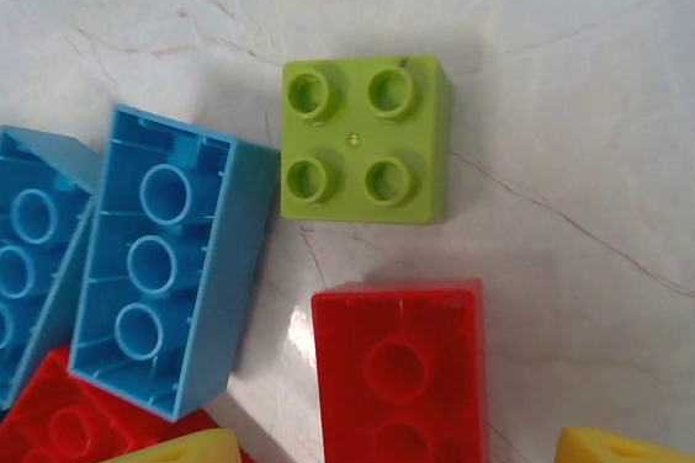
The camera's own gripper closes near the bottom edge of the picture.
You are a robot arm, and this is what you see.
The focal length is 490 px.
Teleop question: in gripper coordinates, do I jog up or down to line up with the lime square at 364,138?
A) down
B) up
B
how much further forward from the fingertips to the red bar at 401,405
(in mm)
6 millimetres
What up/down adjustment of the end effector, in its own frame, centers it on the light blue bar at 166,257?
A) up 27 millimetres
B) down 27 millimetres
A
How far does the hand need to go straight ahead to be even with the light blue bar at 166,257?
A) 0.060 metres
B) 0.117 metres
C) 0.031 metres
C
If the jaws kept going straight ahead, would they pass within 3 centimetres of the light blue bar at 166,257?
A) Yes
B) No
B
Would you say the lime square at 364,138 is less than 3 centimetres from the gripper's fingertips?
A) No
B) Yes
A
